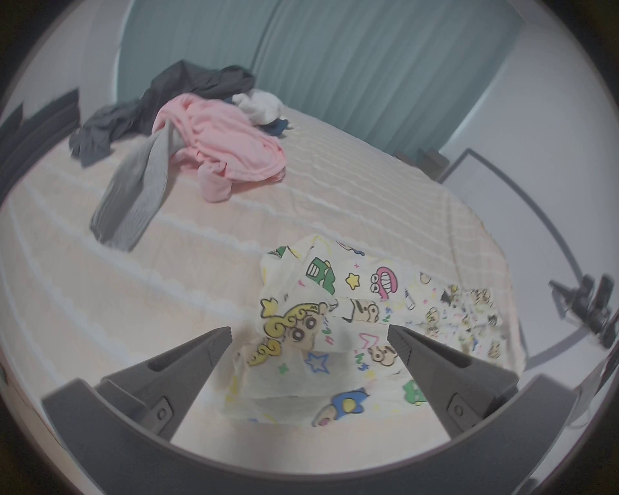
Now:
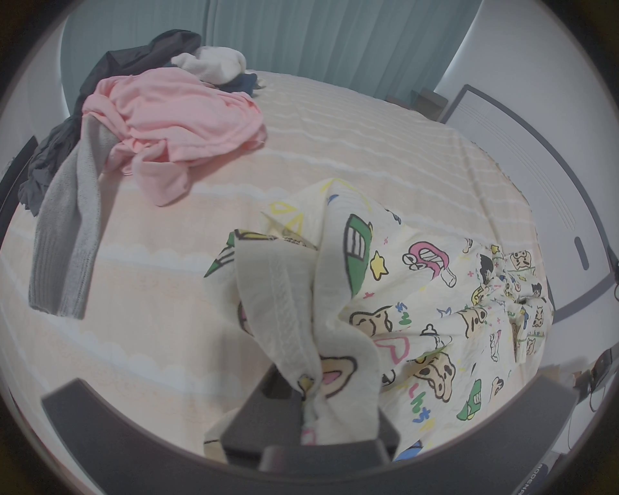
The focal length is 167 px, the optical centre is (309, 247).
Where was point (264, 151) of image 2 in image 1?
[281, 185]
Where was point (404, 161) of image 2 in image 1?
[384, 210]
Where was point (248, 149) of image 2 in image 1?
[271, 181]
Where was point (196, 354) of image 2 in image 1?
[215, 287]
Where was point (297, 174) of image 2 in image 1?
[299, 205]
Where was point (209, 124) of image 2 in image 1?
[251, 159]
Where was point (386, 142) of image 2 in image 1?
[374, 193]
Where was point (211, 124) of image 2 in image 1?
[252, 159]
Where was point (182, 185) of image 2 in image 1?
[227, 193]
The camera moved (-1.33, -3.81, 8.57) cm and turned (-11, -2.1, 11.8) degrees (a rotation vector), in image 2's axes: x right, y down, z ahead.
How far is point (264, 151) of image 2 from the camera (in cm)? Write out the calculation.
Same point in image 1: (281, 185)
Lens distortion: too large to triangulate
Depth ≈ 19.1 cm
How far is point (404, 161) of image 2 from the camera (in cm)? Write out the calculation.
Same point in image 1: (384, 210)
Lens distortion: too large to triangulate
Depth ≈ 28.4 cm
